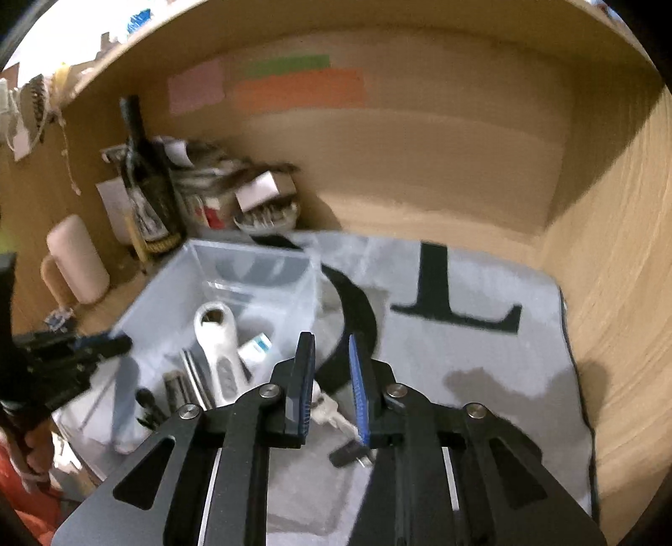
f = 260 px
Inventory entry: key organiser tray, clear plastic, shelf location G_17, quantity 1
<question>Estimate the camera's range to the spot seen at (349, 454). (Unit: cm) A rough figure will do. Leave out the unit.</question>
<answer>17</answer>
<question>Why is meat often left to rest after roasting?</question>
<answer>Resting lets the juices settle back through the meat, so less runs out when it is cut.</answer>
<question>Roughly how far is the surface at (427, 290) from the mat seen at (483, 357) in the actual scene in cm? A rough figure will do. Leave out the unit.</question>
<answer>11</answer>
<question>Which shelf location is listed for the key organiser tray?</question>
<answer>G_17</answer>
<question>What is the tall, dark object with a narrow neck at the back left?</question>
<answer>A dark glass bottle</answer>
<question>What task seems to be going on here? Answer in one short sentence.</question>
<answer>The gripper seems to be picking up or putting down some keys next to a clear plastic bin.</answer>
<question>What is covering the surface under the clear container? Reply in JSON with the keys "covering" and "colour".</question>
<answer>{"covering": "cloth or mat with large black letters", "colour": "grey"}</answer>
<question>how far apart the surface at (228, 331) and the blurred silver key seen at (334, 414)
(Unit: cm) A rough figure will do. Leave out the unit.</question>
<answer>12</answer>
